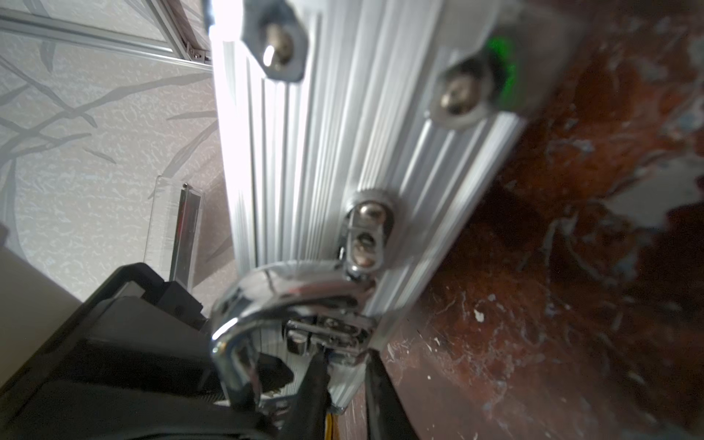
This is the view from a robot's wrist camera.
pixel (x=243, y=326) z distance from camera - 2.5 in.
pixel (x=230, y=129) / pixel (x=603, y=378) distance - 4.8 in.
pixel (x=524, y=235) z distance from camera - 4.0 in.
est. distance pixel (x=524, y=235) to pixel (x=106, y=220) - 31.2 in.
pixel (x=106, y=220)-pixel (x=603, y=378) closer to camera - Pixel (x=603, y=378).
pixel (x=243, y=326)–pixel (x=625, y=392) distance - 4.2 in.
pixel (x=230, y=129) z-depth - 2.2 in.
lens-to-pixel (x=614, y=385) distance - 2.8 in.
